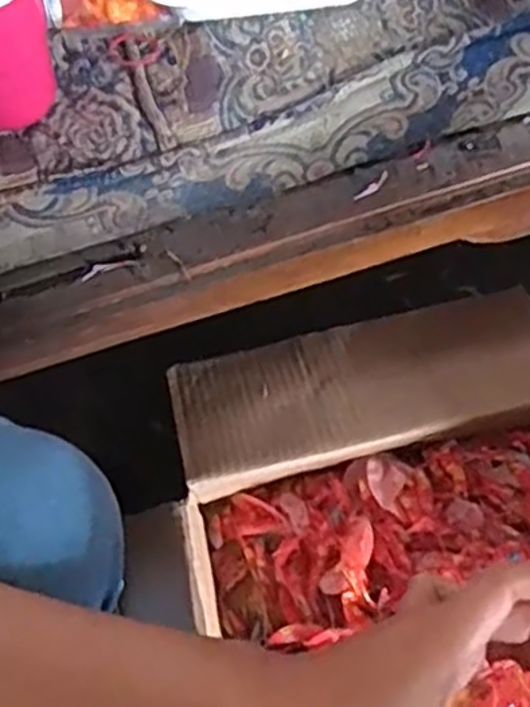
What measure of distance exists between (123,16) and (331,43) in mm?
145

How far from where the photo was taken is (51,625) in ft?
1.071

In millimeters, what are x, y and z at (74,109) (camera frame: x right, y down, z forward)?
(-127, -164, 509)

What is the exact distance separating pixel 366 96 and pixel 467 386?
0.284m

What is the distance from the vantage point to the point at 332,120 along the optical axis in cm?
51.7

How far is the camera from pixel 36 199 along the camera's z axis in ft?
1.618

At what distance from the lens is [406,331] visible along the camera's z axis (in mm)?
741

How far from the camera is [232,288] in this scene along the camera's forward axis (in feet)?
1.902

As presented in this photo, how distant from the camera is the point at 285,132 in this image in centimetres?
51.2

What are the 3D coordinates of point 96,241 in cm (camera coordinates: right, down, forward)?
(-11.4, -7.8, 52.8)

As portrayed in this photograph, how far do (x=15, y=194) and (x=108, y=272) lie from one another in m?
0.078

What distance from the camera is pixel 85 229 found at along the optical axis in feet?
1.702

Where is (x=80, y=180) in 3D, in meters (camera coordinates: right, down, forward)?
(-0.117, -0.111, 0.492)

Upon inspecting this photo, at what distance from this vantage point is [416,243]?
24.05 inches

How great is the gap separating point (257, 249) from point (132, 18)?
0.182 metres

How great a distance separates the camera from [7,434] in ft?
1.328
